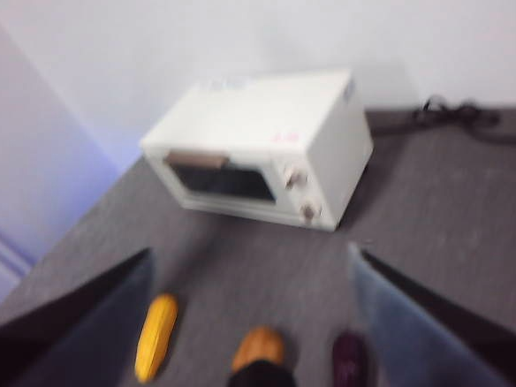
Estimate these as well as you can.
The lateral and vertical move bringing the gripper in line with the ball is 0 centimetres right and 32 centimetres down.
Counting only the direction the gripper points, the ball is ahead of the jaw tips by 29 centimetres.
